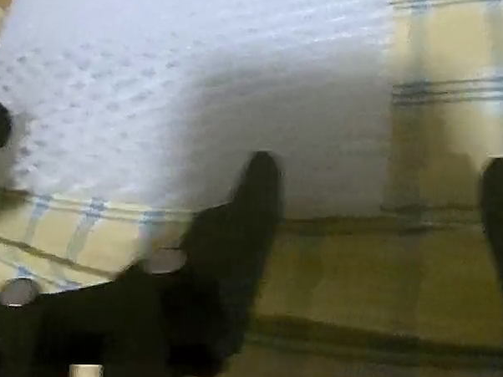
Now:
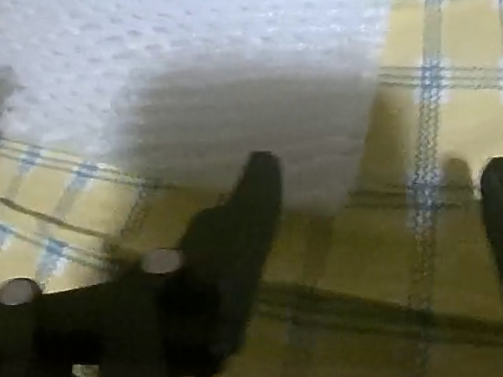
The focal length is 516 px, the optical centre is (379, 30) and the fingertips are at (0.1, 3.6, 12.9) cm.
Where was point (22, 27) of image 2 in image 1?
[36, 81]
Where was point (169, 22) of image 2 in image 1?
[179, 56]
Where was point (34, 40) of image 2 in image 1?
[50, 94]
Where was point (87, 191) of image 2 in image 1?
[95, 230]
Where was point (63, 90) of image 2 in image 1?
[87, 138]
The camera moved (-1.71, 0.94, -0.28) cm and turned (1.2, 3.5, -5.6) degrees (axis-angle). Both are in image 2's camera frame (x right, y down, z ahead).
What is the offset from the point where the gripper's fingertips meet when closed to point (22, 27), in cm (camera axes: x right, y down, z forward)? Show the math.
Same point in image 1: (36, 81)
Lens distortion: too large to triangulate
Depth ≈ 17.6 cm
Right of the camera ≈ -14.7 cm
Down from the camera ≈ -0.1 cm
From the fingertips = (right, down, depth) - fingertips = (-14.7, -0.1, 17.6) - (0.1, 3.6, 12.9) = (-14.8, -3.7, 4.7) cm
Between the fingers? no
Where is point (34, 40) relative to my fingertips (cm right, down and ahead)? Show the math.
Same point in image 1: (50, 94)
Lens distortion: too large to triangulate
Depth ≈ 17.3 cm
Right of the camera ≈ -13.8 cm
Down from the camera ≈ 0.4 cm
From the fingertips = (right, down, depth) - fingertips = (-13.8, 0.4, 17.3) - (0.1, 3.6, 12.9) = (-13.9, -3.2, 4.4) cm
Between the fingers? no
